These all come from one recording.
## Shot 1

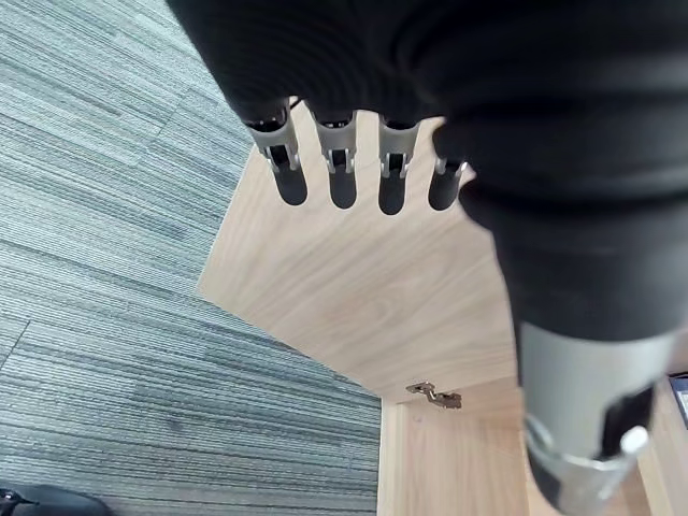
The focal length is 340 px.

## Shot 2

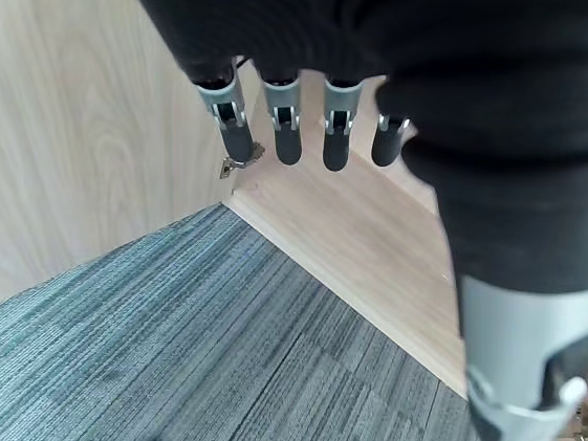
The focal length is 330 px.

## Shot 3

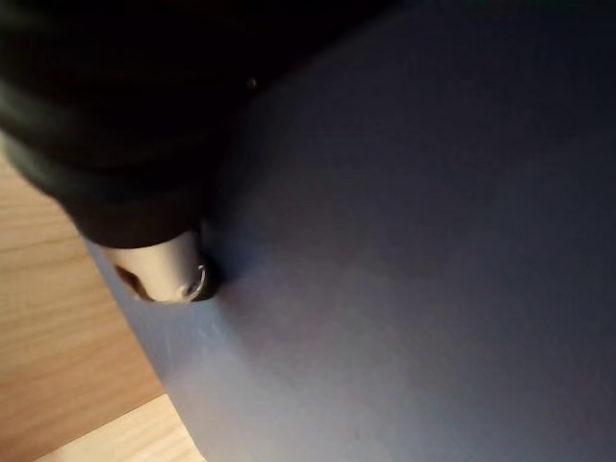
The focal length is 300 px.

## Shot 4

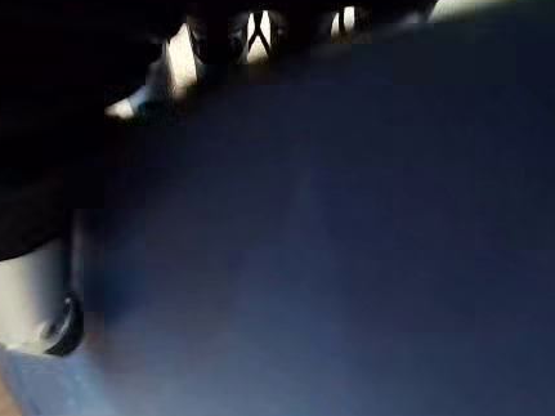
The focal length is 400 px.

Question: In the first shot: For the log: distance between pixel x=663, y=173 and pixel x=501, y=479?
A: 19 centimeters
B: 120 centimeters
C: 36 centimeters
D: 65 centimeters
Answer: D

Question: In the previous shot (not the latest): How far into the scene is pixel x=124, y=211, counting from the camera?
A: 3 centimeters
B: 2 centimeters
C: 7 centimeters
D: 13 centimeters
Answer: C

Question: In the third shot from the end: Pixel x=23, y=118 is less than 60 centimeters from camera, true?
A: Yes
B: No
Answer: A

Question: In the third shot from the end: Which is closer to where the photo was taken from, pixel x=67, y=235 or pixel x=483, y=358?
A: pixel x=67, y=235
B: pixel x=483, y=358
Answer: B

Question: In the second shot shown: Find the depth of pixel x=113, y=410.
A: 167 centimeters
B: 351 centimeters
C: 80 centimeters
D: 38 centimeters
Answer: D

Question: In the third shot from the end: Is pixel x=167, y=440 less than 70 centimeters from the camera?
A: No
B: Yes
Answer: B

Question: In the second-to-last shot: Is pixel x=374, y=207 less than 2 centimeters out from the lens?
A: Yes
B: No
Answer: B

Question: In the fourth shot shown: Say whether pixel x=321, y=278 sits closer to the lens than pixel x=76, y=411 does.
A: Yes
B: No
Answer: A

